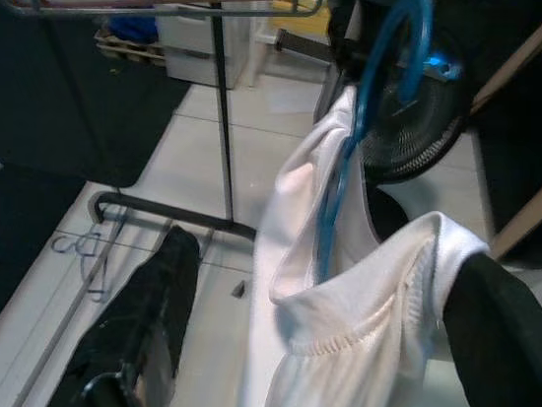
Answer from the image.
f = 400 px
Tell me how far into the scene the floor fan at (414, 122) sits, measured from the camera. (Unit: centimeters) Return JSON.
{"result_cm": 91.9}
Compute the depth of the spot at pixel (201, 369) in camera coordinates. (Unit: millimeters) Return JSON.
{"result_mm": 921}
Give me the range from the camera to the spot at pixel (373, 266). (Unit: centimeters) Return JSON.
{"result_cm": 10.1}
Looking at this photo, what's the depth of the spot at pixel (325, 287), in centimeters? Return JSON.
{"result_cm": 10.9}
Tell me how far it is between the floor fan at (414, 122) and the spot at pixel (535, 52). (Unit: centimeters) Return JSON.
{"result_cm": 67.8}
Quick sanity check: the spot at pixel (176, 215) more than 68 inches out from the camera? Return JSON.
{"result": false}
